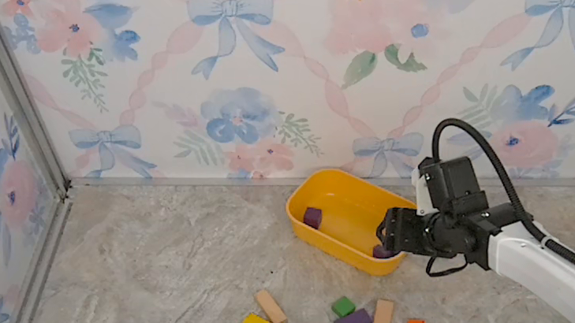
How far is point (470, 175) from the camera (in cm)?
76.4
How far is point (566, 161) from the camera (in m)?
1.233
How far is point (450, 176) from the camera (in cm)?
75.9
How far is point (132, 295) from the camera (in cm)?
106.3
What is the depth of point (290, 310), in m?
1.037
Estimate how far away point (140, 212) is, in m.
1.180
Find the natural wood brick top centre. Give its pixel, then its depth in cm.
(382, 317), 102.4 cm
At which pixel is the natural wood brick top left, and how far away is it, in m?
(273, 311), 1.025 m
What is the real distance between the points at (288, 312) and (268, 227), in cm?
20.2
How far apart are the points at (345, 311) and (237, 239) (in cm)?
26.5
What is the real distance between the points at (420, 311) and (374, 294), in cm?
8.6
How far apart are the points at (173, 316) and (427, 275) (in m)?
0.452
